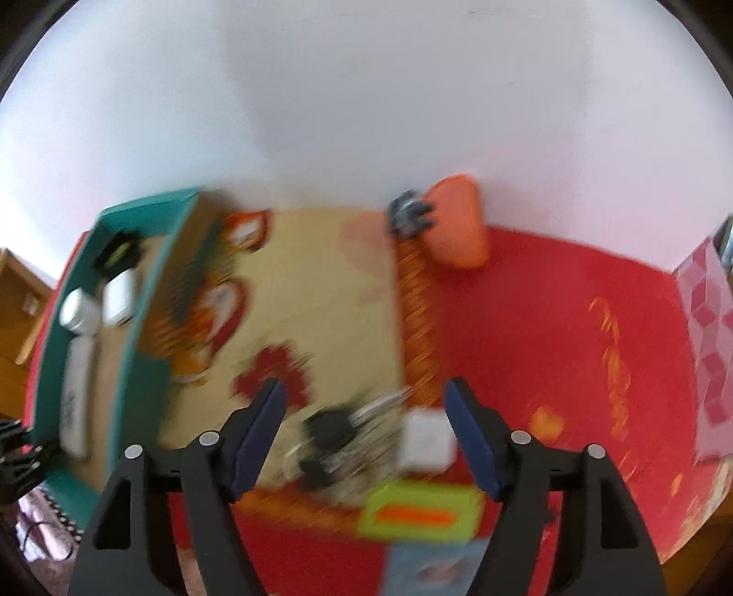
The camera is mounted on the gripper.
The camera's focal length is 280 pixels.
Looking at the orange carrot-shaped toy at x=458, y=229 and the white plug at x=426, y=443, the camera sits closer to the white plug.
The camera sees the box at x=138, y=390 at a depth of 13.6 cm.
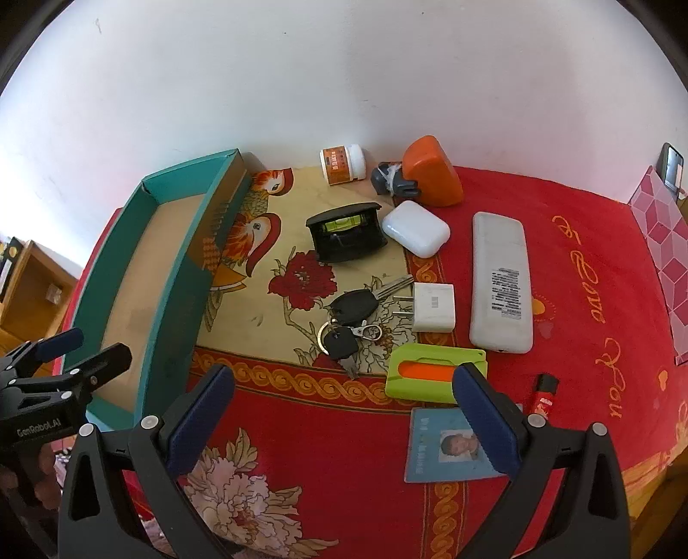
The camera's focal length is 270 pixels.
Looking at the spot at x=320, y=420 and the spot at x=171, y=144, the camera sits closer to the spot at x=320, y=420.
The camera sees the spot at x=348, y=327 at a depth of 19.1 cm.
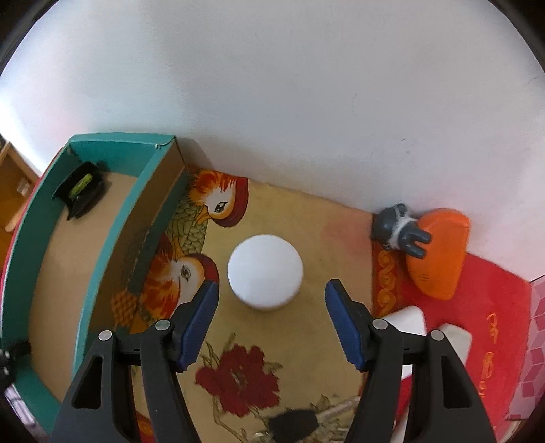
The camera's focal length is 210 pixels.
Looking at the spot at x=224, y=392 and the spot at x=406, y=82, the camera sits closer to the spot at x=406, y=82.
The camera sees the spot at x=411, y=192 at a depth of 15.9 cm.
